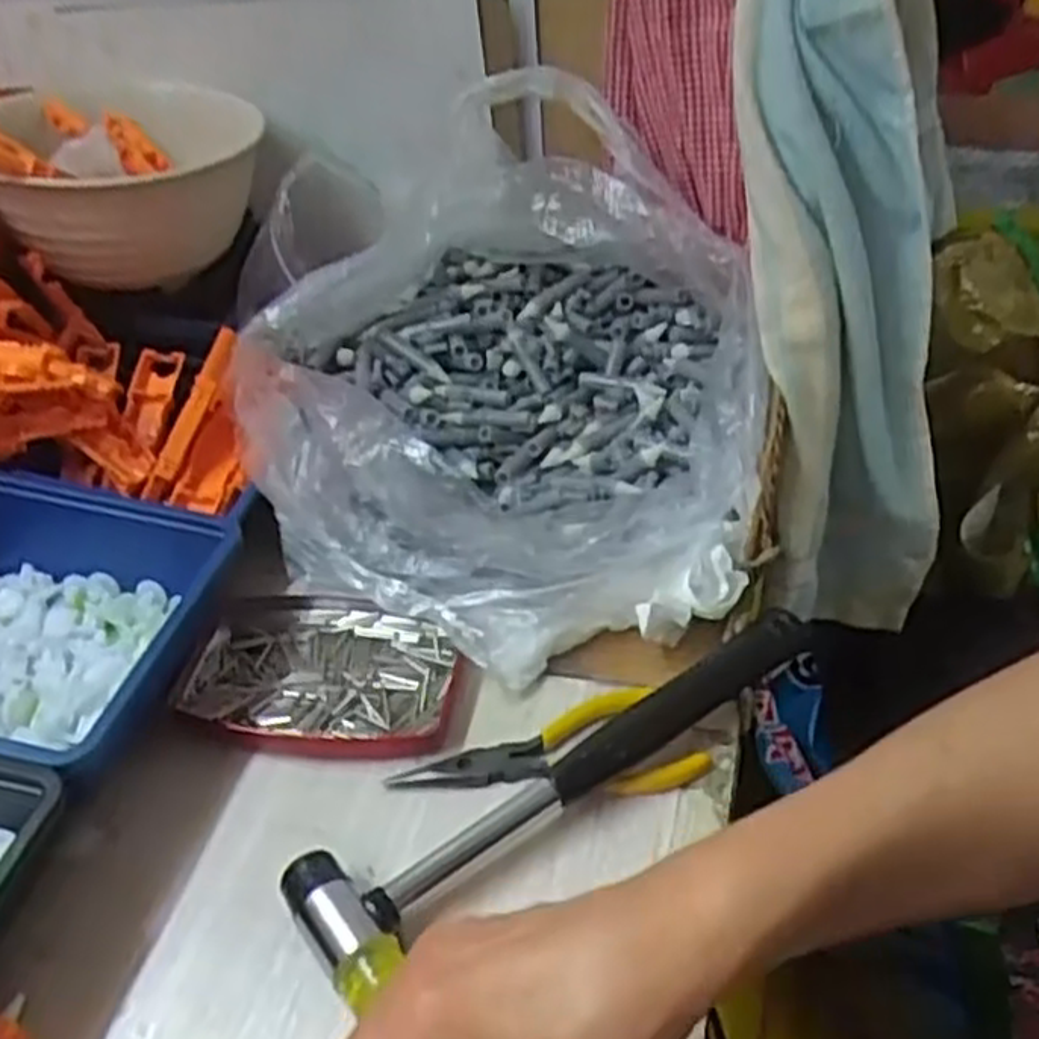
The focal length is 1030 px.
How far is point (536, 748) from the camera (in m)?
0.402
